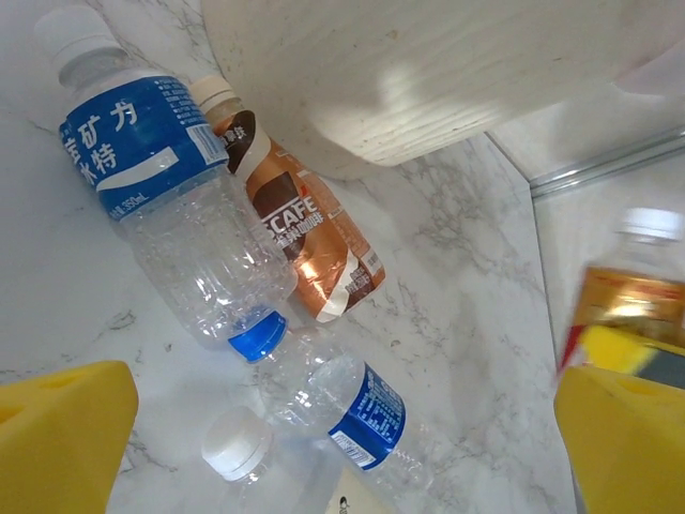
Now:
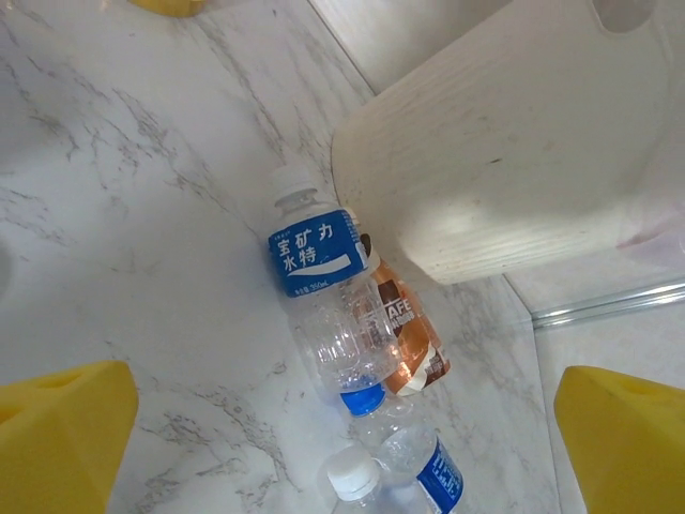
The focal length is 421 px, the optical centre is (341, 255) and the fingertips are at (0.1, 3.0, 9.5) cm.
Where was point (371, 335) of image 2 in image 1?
[243, 260]
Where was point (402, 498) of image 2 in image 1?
[326, 448]
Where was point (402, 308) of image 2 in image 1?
[304, 211]
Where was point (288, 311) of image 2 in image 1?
[127, 239]
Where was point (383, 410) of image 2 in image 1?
[285, 349]
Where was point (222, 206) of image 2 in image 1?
out of view
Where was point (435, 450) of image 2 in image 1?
[360, 389]
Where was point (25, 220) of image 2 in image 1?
out of view
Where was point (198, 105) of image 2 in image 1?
out of view
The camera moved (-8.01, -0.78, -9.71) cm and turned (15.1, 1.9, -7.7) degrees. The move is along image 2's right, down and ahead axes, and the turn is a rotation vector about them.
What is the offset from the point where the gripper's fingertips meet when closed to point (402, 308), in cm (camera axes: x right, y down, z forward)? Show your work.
Match in image 1: (304, 211)
Lens distortion: small
Corrected for the turn = (304, 211) rotated by (-15.1, -1.9, 7.7) degrees = (288, 317)
Disparity in x = 288 - 402 = -114 px
Pixels from centre = 288 - 341 = -53 px
Depth = (focal length * move right - pixels from centre * move ahead) / disparity = (421 * (-8.01) - (-53) * (-9.71)) / (-114) = (-3372.21 - 514.63) / (-114) = -3886.84 / (-114) = 34.1 cm
Right of the camera = (x - centre x) * depth / focal length = (402 - 341) * 34.1 / 421 = 4.9 cm
Down from the camera = (y - centre y) * depth / focal length = (308 - 255) * 34.1 / 421 = 4.3 cm
From the fingertips = (right, down, depth) - fingertips = (4.9, 4.3, 34.1) - (0.1, 3.0, 9.5) = (4.8, 1.3, 24.6) cm
Between the fingers? no
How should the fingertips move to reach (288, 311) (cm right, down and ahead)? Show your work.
Match in image 1: (127, 239)
Lens distortion: small
Corrected for the turn = (127, 239) rotated by (-15.1, -1.9, 7.7) degrees = (102, 321)
Disparity in x = 102 - 288 = -186 px
Pixels from centre = 102 - 341 = -239 px
Depth = (focal length * move right - pixels from centre * move ahead) / disparity = (421 * (-8.01) - (-239) * (-9.71)) / (-186) = (-3372.21 - 2320.69) / (-186) = -5692.9 / (-186) = 30.6 cm
Right of the camera = (x - centre x) * depth / focal length = (288 - 341) * 30.6 / 421 = -3.9 cm
Down from the camera = (y - centre y) * depth / focal length = (311 - 255) * 30.6 / 421 = 4.1 cm
From the fingertips = (right, down, depth) - fingertips = (-3.9, 4.1, 30.6) - (0.1, 3.0, 9.5) = (-4.0, 1.1, 21.1) cm
Between the fingers? no
